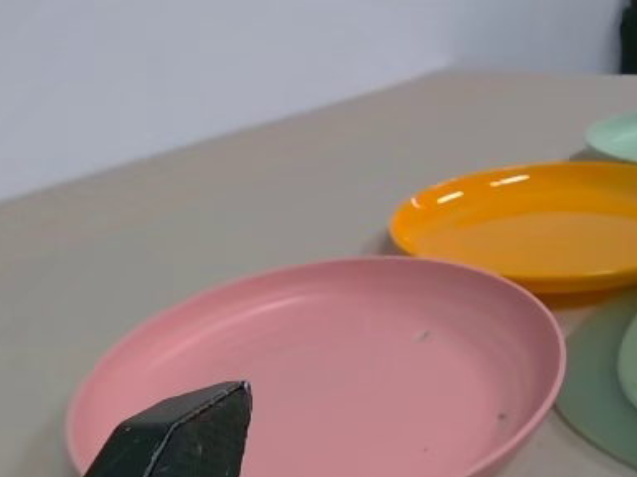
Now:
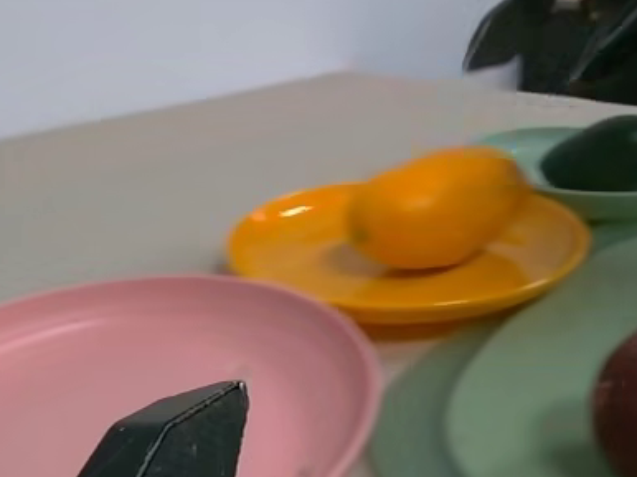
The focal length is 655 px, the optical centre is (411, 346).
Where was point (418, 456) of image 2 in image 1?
[599, 400]
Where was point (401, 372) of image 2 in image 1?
[572, 332]
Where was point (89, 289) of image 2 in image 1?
[285, 273]
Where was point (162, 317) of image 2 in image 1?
[348, 294]
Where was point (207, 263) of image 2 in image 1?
[370, 249]
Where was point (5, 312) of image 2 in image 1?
[221, 294]
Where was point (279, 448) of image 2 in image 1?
[476, 395]
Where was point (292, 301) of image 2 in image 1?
[467, 274]
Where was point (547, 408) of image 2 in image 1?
out of view
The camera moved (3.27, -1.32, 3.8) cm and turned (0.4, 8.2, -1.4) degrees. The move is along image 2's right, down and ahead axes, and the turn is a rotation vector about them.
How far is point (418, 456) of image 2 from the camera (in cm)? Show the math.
Same point in image 1: (599, 400)
Lens distortion: small
Corrected for the turn = (599, 400) rotated by (-0.4, -8.2, 1.4) degrees = (500, 406)
Parallax in x = 500 - 418 = 82 px
Pixels from centre = 500 - 411 = 89 px
Depth = (focal length × move right - pixels from centre × move ahead) / parallax = (655 × 3.27 - 89 × 3.8) / 82 = (2141.85 - 338.2) / 82 = 1803.65 / 82 = 22.0 cm
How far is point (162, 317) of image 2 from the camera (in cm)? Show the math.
Same point in image 1: (348, 294)
Lens distortion: small
Corrected for the turn = (348, 294) rotated by (-0.4, -8.2, 1.4) degrees = (253, 295)
Parallax in x = 253 - 162 = 91 px
Pixels from centre = 253 - 411 = -158 px
Depth = (focal length × move right - pixels from centre × move ahead) / parallax = (655 × 3.27 - (-158) × 3.8) / 91 = (2141.85 - (-600.4)) / 91 = 2742.25 / 91 = 30.1 cm
